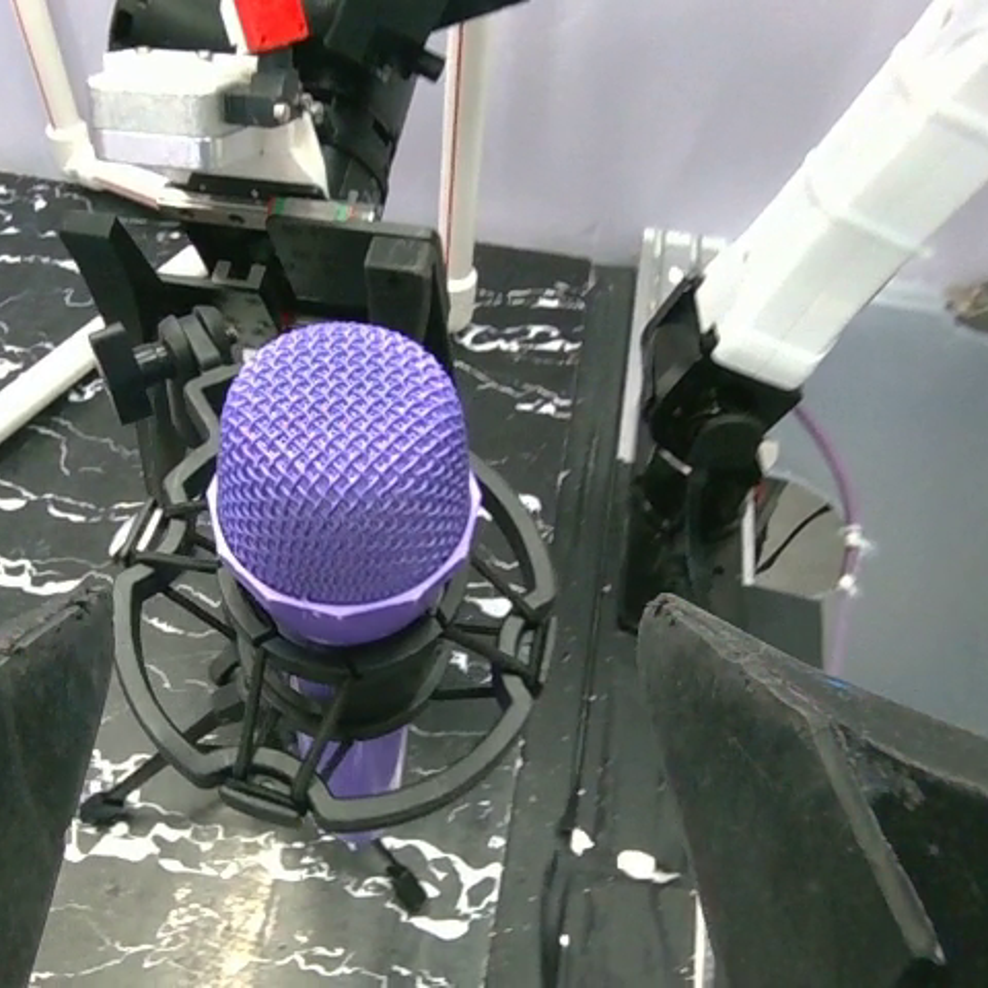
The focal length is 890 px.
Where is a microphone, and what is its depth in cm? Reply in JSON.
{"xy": [336, 478], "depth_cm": 13.7}
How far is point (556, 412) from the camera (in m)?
0.621
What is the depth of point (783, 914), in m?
0.097
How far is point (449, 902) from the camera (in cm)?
42.0
